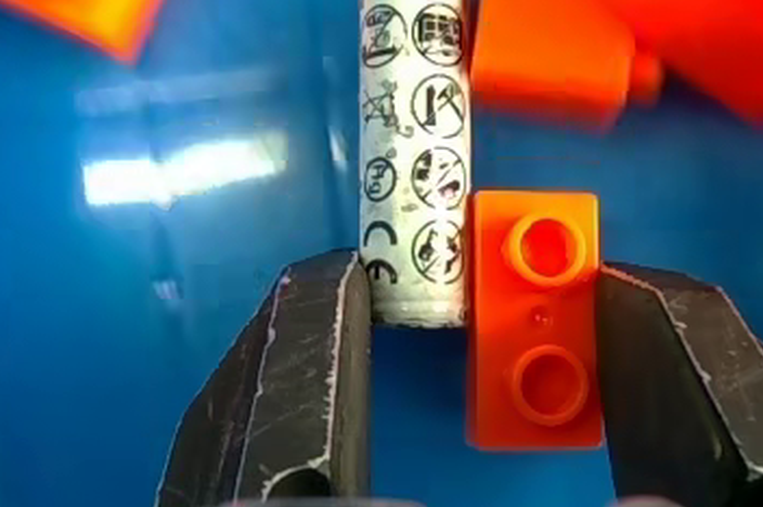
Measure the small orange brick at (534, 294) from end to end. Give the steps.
Actual size ≈ 3.2 cm
Opposite edges: (534, 191), (534, 449)
Apparent size = 449 - 191 = 258 px
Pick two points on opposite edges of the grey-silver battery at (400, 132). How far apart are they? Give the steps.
Actual size ≈ 1.4 cm
Opposite edges: (360, 132), (469, 132)
Apparent size = 469 - 360 = 109 px
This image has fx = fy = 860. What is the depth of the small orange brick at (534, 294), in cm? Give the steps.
Depth = focal length × actual size / apparent size = 860 × 3.2 / 258 = 10.7 cm
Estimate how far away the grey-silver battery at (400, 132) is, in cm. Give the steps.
Depth = focal length × actual size / apparent size = 860 × 1.4 / 109 = 11.0 cm
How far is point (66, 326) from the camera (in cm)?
11.4
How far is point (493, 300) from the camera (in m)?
0.106
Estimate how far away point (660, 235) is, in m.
0.114
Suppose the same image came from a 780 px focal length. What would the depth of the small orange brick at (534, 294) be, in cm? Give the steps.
Depth = focal length × actual size / apparent size = 780 × 3.2 / 258 = 9.7 cm
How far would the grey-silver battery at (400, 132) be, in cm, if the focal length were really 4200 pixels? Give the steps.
Depth = focal length × actual size / apparent size = 4200 × 1.4 / 109 = 53.9 cm
